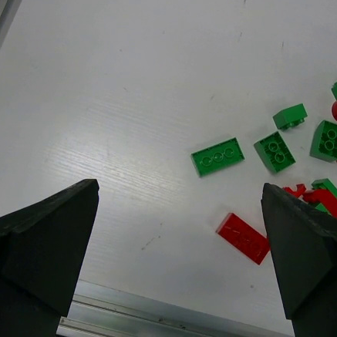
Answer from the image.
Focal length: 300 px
Measured along the approach axis, the fingertips are short of the flat red brick at (x=242, y=237) by 7.5cm.
To grasp the flat red brick at (x=242, y=237), the jaws have to slide right.
